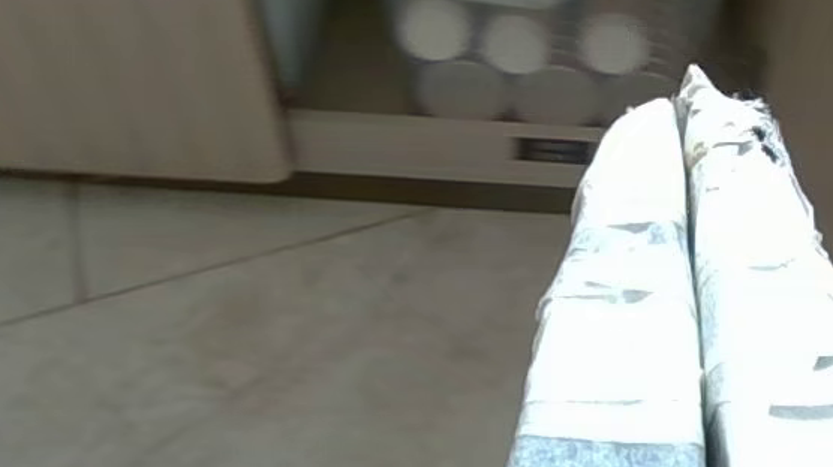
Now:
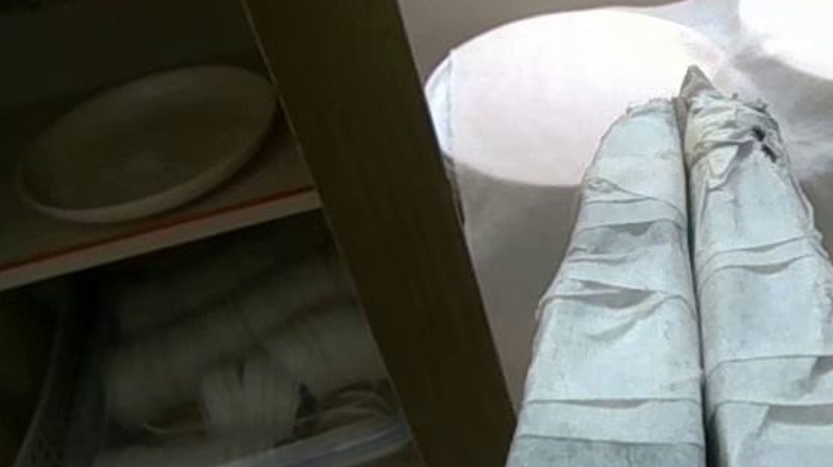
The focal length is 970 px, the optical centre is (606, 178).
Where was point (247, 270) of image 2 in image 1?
out of view
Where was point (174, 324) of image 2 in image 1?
out of view
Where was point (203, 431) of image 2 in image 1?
out of view
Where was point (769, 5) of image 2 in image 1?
out of view
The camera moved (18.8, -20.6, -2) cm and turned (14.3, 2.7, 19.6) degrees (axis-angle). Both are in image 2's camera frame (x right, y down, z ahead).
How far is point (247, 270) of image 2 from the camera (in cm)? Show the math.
Match in image 1: out of view, so can't triangulate
Depth ≈ 98.8 cm
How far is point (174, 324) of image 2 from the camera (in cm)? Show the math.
Match in image 1: out of view, so can't triangulate
Depth ≈ 93.5 cm
